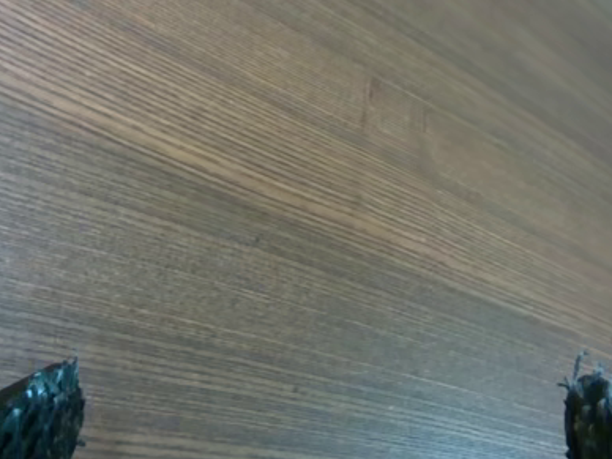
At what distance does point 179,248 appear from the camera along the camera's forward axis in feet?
0.571

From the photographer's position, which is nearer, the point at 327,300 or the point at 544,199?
the point at 327,300

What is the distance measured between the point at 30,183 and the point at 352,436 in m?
0.133

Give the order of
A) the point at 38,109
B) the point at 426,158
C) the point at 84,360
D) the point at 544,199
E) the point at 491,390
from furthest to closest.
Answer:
the point at 544,199 → the point at 426,158 → the point at 491,390 → the point at 38,109 → the point at 84,360

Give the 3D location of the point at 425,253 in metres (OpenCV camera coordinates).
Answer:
(0.055, 0.011, 0.233)

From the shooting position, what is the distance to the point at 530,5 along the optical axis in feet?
1.361

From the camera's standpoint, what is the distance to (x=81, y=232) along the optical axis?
16.0cm

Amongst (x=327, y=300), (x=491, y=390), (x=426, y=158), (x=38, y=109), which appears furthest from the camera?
(x=426, y=158)

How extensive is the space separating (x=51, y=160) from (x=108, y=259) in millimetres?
37

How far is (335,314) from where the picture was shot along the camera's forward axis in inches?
7.69

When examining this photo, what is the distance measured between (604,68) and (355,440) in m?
0.431

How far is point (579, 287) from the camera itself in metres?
0.288

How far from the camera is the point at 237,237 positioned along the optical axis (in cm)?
18.7

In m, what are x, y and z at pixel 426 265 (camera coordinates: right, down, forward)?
(0.055, 0.016, 0.231)

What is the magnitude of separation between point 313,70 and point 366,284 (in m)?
0.107

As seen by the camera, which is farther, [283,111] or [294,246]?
[283,111]

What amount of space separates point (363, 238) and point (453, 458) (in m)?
0.093

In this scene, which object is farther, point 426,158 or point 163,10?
point 426,158

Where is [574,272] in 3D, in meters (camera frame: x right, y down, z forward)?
(0.157, 0.025, 0.291)

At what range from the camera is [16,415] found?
7.9 cm

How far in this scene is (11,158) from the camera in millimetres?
158

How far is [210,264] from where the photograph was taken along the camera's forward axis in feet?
0.582

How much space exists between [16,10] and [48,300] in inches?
4.06
